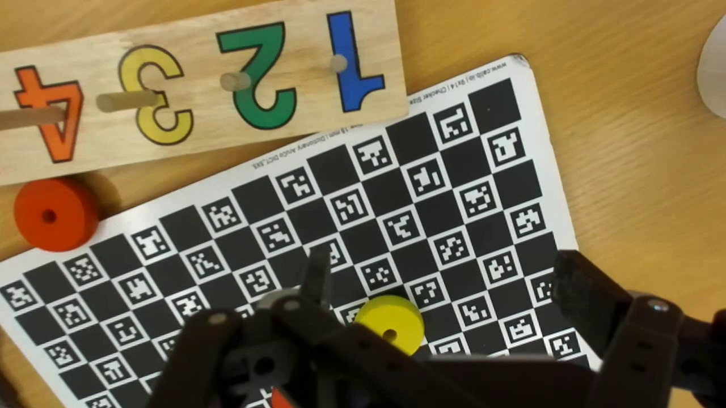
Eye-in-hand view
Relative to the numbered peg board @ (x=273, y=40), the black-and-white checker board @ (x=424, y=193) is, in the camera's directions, 7 centimetres to the right, 6 centimetres down and 3 centimetres forward.
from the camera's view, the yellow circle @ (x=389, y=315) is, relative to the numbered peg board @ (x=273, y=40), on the right.
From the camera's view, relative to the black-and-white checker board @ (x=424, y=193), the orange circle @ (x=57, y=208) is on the left.
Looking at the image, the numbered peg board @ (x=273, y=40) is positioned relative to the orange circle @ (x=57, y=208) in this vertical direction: up.
